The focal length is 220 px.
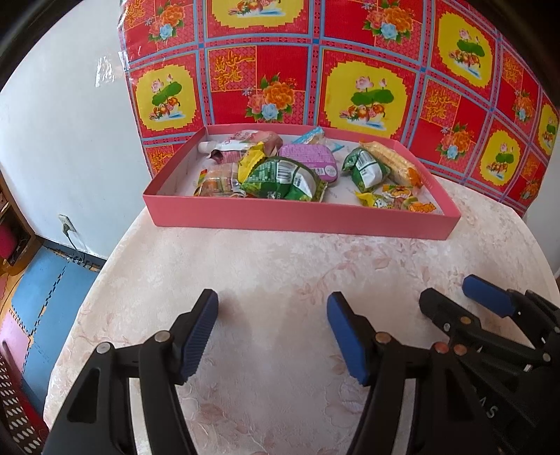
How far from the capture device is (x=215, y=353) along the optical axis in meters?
0.102

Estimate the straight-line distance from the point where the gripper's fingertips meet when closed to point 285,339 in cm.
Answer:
3.1

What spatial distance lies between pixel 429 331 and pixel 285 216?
0.134 meters

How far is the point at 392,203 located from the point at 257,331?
0.151m

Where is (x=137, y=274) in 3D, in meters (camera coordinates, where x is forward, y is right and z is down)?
(0.133, -0.098, 0.026)

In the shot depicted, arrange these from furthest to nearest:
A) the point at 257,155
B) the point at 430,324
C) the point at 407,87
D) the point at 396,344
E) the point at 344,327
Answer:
the point at 407,87, the point at 257,155, the point at 430,324, the point at 344,327, the point at 396,344

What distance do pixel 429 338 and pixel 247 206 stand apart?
0.156 metres

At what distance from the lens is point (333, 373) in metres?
0.094

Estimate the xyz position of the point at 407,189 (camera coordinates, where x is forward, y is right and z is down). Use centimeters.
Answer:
(17.3, 13.2, -4.7)

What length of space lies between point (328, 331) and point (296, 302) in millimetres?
26

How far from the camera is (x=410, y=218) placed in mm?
142

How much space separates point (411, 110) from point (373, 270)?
0.244m

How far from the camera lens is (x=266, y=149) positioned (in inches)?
8.06

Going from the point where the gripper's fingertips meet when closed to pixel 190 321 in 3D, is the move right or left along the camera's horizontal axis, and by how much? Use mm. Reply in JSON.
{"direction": "left", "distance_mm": 36}

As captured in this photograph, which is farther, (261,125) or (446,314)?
(261,125)

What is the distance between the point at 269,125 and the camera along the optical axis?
0.848 feet

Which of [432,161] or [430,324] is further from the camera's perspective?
[432,161]

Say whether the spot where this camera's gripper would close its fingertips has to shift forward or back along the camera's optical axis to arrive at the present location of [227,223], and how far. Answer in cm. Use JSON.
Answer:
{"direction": "forward", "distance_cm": 3.0}

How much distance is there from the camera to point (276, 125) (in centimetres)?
25.8

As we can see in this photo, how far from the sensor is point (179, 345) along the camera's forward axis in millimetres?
71

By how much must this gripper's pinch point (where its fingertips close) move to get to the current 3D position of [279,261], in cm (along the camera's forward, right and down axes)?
(1.5, 0.6, -1.9)

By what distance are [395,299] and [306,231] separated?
8.4 cm

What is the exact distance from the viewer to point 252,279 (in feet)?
0.447

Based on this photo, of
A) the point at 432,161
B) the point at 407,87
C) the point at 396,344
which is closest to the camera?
the point at 396,344

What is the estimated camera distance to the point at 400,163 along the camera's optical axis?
0.615ft

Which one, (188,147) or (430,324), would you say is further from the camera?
(188,147)

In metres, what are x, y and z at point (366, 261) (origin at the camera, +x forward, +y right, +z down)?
(0.146, 0.070, 0.017)
